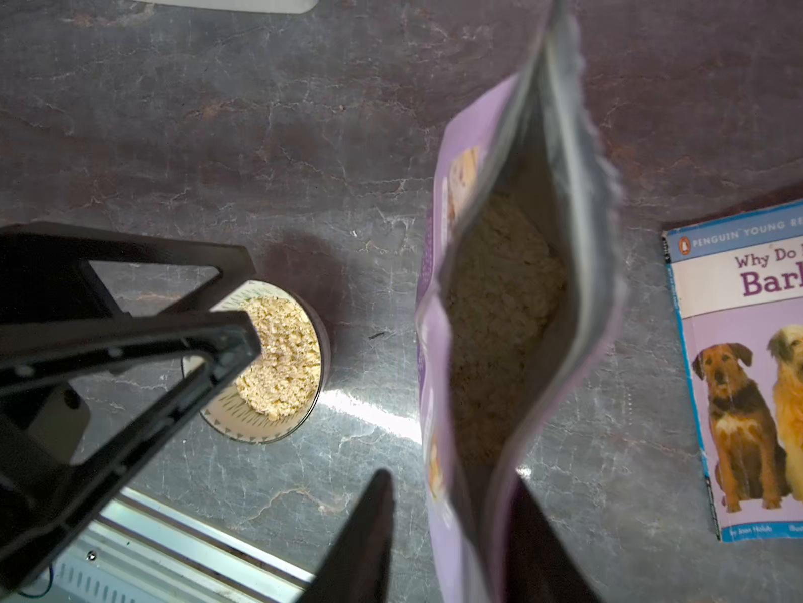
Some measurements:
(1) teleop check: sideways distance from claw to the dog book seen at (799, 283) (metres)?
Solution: 0.254 metres right
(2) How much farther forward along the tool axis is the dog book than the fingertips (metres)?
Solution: About 0.158 metres
